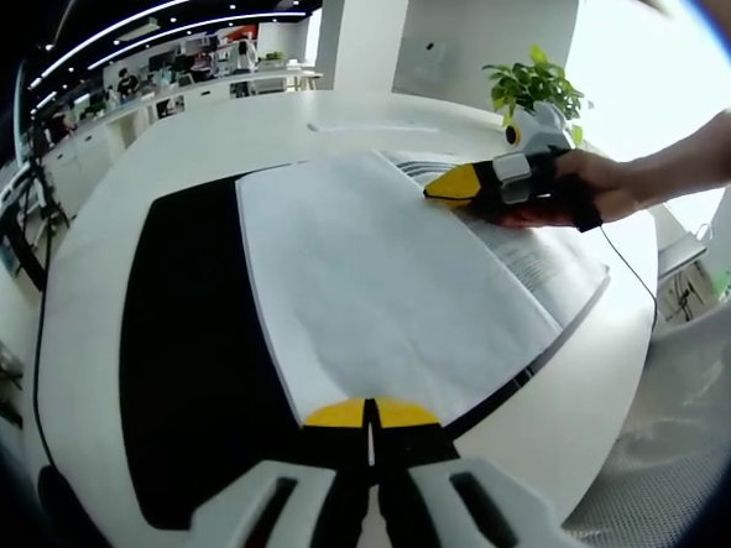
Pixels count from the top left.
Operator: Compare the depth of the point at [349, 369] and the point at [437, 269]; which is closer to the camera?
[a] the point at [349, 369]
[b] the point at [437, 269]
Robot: a
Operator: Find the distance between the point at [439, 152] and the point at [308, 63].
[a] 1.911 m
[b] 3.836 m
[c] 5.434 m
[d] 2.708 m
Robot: c
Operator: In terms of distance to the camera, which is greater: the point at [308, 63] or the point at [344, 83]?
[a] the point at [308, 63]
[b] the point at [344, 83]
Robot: a
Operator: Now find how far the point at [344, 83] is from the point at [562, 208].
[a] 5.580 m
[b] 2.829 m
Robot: b
